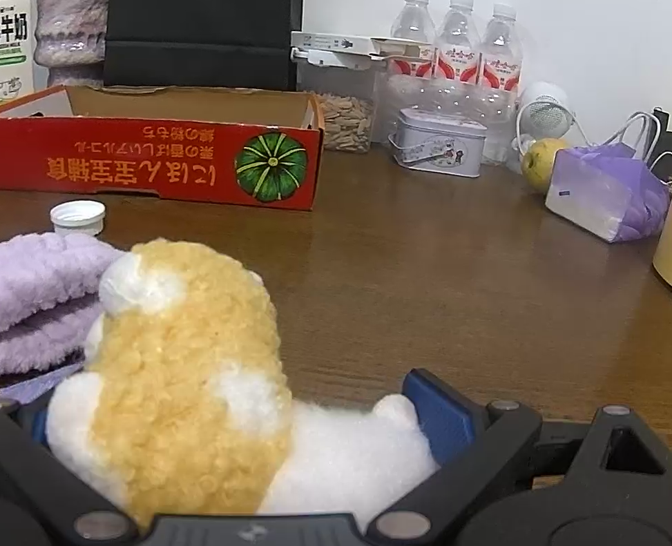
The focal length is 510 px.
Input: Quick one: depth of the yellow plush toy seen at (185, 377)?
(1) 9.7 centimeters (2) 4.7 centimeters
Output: 1
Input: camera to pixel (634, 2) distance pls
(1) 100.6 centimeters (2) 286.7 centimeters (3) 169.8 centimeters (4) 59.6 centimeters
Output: 4
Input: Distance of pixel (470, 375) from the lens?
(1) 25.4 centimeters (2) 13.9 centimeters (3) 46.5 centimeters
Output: 1
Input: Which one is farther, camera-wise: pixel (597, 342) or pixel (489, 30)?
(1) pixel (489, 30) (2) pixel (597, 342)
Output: 1
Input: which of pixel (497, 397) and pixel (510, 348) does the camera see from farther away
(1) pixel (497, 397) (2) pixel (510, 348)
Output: 2
